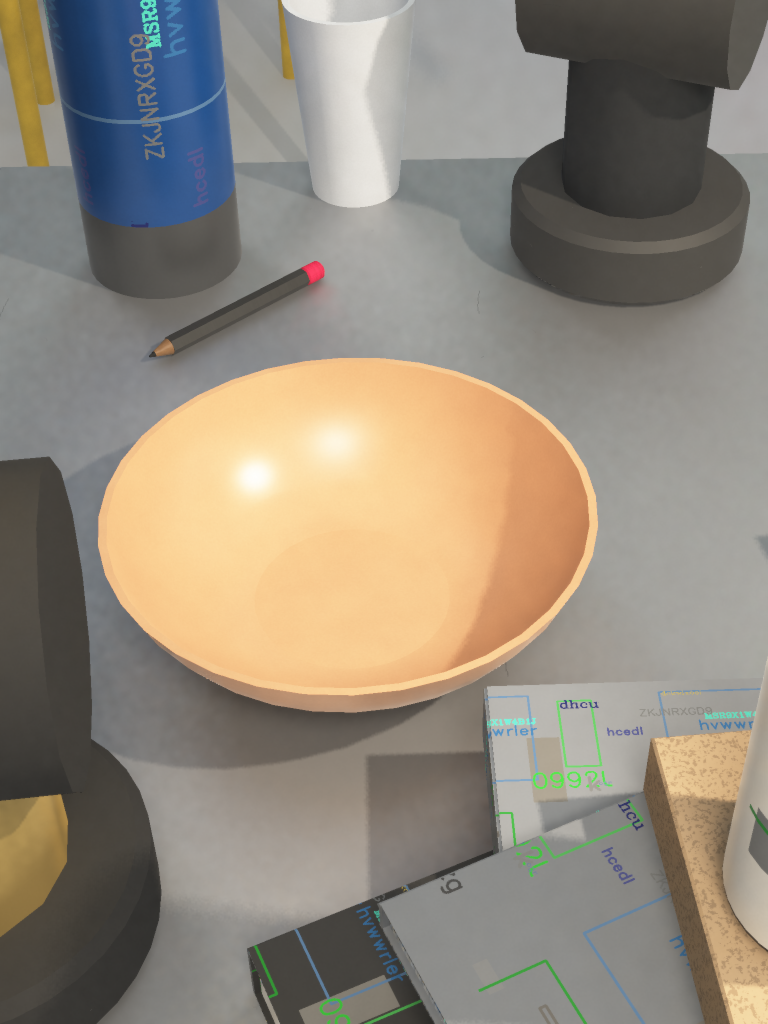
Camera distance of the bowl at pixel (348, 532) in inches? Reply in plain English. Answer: 24.0 inches from the camera.
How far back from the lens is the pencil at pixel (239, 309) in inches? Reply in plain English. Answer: 28.4 inches or so.
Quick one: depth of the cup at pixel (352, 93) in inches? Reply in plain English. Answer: 29.5 inches from the camera.
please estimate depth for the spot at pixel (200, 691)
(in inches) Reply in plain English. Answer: 21.9 inches.
